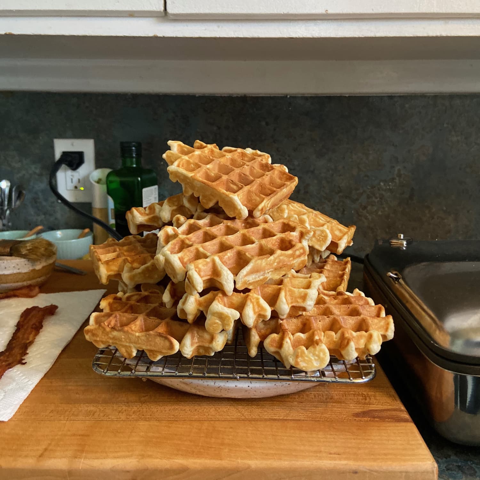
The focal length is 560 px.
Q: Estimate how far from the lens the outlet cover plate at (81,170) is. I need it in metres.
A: 0.986
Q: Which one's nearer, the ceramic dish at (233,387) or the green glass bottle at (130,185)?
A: ceramic dish
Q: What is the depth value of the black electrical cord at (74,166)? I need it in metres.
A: 0.978
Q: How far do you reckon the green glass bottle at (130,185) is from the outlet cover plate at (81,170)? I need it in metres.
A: 0.123
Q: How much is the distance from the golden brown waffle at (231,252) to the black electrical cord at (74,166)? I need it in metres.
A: 0.498
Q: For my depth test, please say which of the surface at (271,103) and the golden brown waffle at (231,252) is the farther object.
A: surface at (271,103)
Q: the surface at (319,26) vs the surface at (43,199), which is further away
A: surface at (43,199)
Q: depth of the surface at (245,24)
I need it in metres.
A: 0.686
